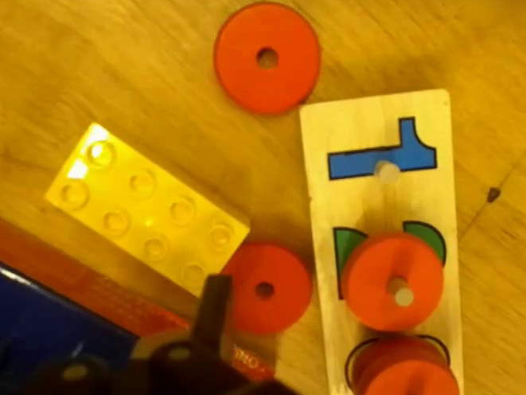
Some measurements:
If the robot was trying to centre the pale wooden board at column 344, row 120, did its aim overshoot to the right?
no
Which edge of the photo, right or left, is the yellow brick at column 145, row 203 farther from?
right
